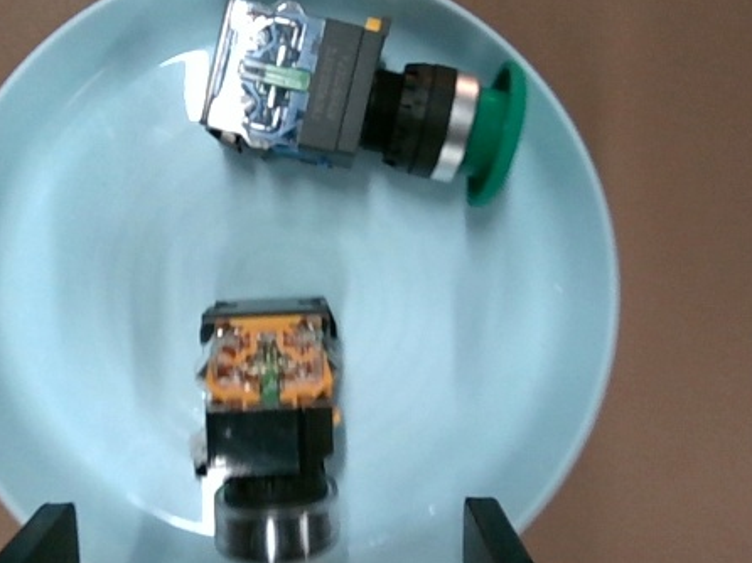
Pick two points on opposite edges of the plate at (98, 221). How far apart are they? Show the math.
Actual size ≈ 18.4 cm
Edge pixels: (18, 69), (534, 514)
Size in the image = √((534 − 18)² + (514 − 69)²) = 681 px
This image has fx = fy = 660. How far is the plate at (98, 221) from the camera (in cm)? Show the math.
Depth = focal length × actual size / size in the image = 660 × 18.4 / 681 = 17.8 cm
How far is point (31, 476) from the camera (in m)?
0.185
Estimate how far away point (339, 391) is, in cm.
19.4
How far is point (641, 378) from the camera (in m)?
0.199
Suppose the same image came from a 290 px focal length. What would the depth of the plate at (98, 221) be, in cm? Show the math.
Depth = focal length × actual size / size in the image = 290 × 18.4 / 681 = 7.8 cm
